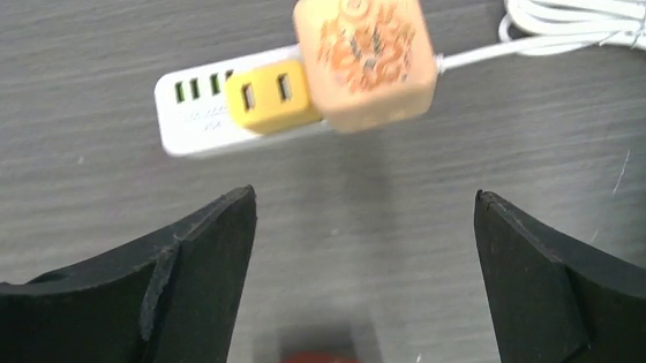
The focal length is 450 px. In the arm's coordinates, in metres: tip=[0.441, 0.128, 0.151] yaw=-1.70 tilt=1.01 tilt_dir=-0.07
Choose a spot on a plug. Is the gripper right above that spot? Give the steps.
Plug: at (268, 98)
Where the gripper would land: (385, 204)
Error right in the image ≈ -0.052 m
Error up in the image ≈ 0.049 m
Image right, in the arm's axes = (cos(yaw), sin(yaw)) = (cos(-1.70), sin(-1.70)) = (-0.129, -0.992)
Image up, in the arm's axes = (-sin(yaw), cos(yaw)) = (0.992, -0.129)
Move = error right × image right + error up × image up = -0.052 × (-0.129, -0.992) + 0.049 × (0.992, -0.129) = (0.055, 0.045) m
New position = tip + move = (0.441, 0.128) + (0.055, 0.045) = (0.496, 0.173) m
Distance to move = √(0.055² + 0.045²) = 0.071 m
Lined up (within 0.02 m)? 0.071 ≥ 0.02, so no
